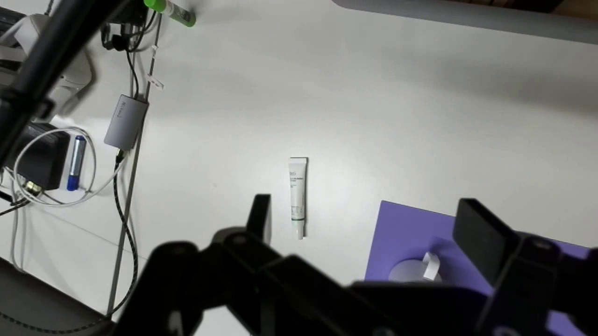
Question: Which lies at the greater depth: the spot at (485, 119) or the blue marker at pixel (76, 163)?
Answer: The blue marker at pixel (76, 163), it's more distant.

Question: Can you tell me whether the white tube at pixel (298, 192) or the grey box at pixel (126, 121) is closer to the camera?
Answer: Closer: the white tube

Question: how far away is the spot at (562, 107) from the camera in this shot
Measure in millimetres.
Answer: 475 mm from the camera.

